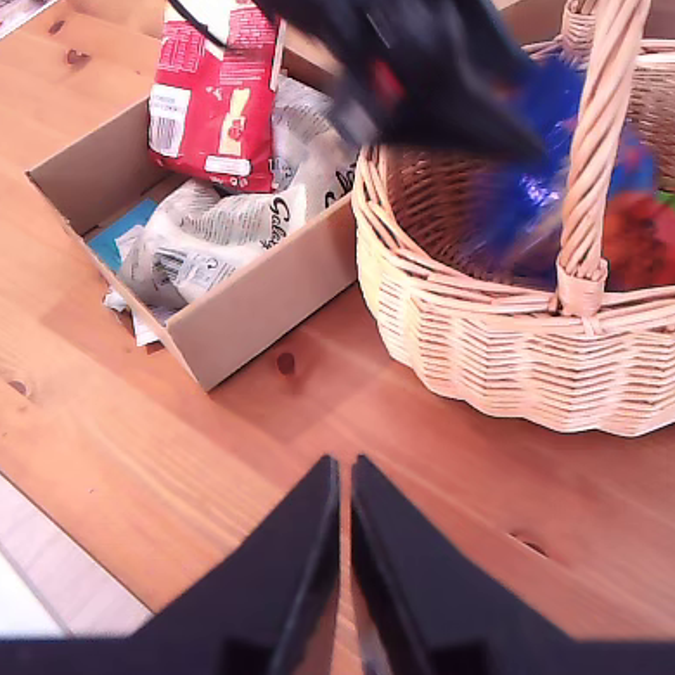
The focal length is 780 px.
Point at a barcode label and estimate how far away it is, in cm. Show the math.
Pixel: (168, 104)
Endpoints: (160, 153), (171, 87)
Size in the image = √((171 − 160)² + (153 − 87)²) = 67 px
Real size ≈ 4.5 cm
Depth = focal length × real size ÷ size in the image = 780 × 4.5 ÷ 67 = 52.4 cm
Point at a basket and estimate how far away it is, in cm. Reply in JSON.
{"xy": [580, 355], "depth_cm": 32.9}
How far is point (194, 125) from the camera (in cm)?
51.9
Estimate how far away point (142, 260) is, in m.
0.50
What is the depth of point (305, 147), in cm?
52.8
